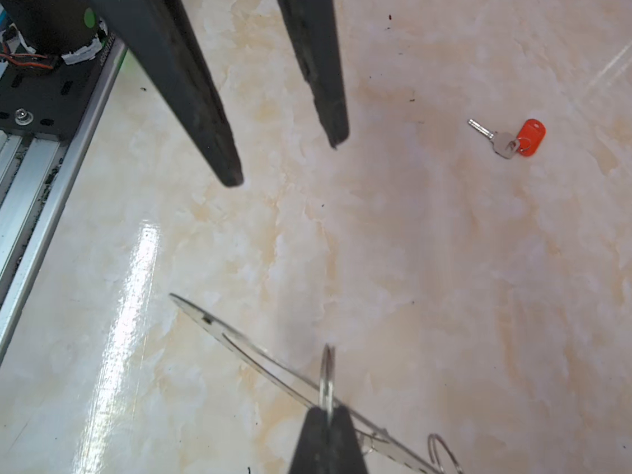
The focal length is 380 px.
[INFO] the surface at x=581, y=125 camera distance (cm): 38.4
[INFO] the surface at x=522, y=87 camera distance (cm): 39.4
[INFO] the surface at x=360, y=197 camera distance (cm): 32.6
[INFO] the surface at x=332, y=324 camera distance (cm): 28.6
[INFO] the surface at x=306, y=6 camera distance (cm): 7.6
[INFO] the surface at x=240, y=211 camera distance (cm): 31.1
